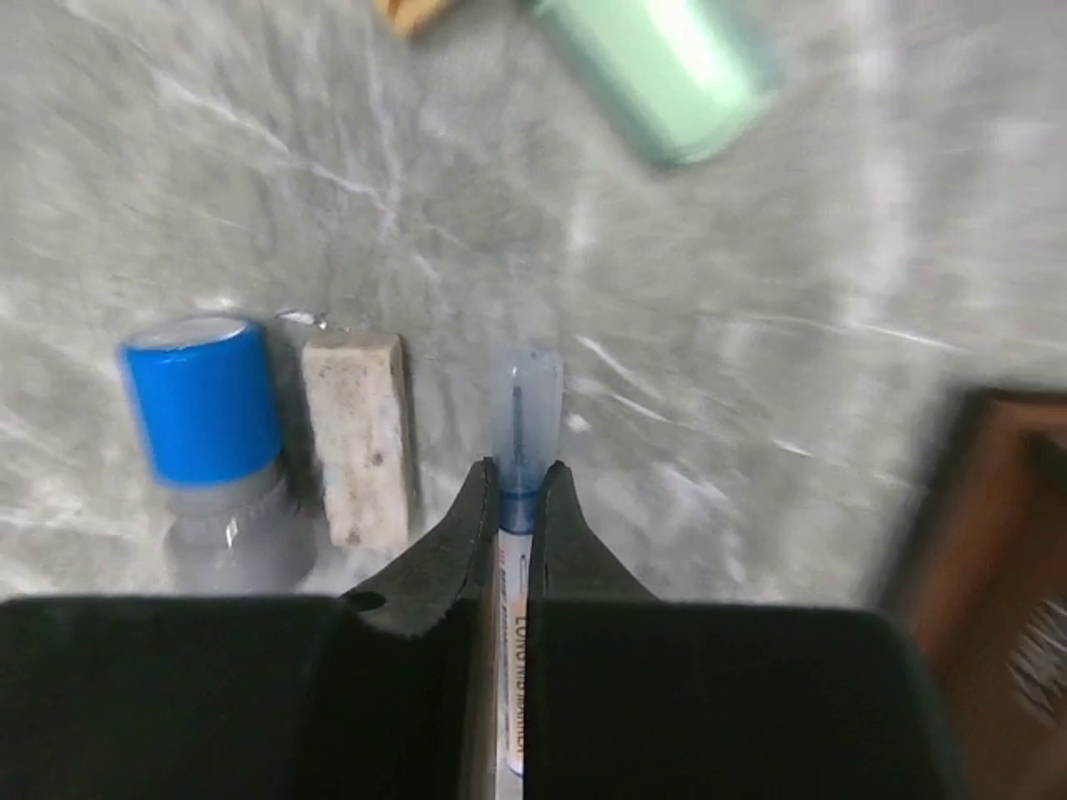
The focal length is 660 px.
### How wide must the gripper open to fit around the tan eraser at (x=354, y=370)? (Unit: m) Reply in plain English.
The real-world width of the tan eraser at (x=354, y=370) is close to 0.021 m.

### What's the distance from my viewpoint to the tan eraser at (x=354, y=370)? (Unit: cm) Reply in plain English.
The estimated depth of the tan eraser at (x=354, y=370) from the camera is 14.5 cm.

